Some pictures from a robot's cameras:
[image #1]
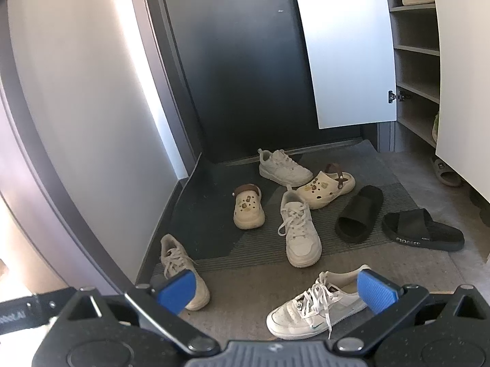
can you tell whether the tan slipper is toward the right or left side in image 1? right
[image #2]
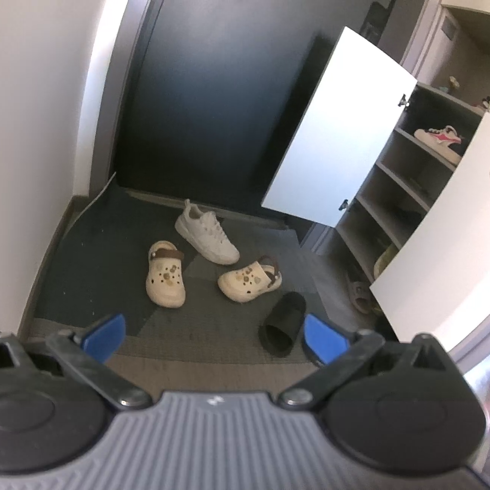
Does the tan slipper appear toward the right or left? left
